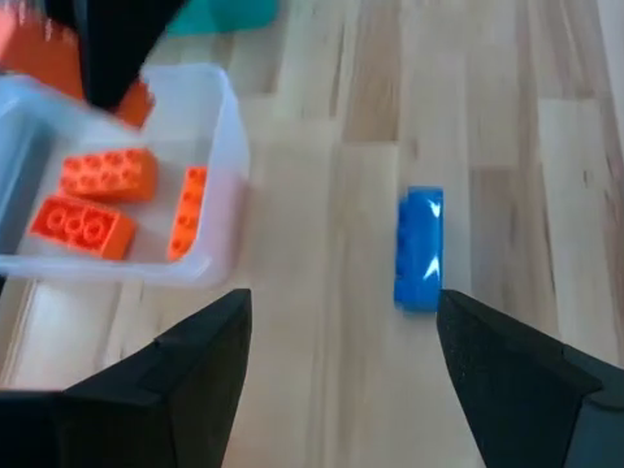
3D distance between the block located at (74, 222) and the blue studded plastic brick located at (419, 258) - 9.0 inches
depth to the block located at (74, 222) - 11.2 inches
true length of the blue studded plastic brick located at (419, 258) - 2.6 inches
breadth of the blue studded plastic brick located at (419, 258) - 0.9 inches
